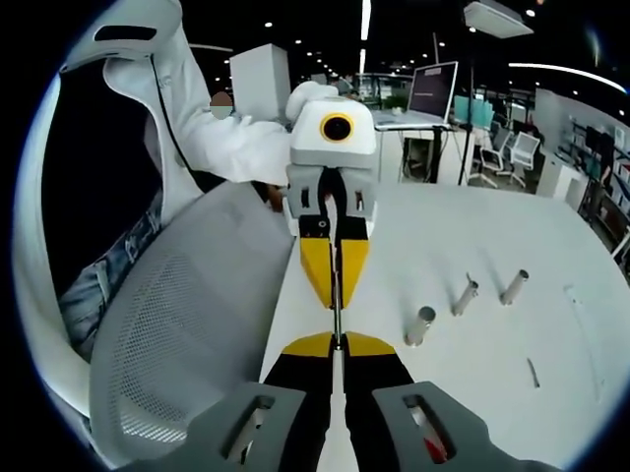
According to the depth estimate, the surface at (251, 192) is 33 cm from the camera.
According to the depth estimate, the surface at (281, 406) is 5 cm from the camera.
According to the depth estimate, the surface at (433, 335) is 22 cm from the camera.
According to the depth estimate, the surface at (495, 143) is 187 cm from the camera.
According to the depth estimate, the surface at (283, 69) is 346 cm from the camera.
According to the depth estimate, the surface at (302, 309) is 28 cm from the camera.
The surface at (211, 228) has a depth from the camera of 26 cm.
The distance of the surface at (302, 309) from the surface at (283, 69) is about 519 cm.
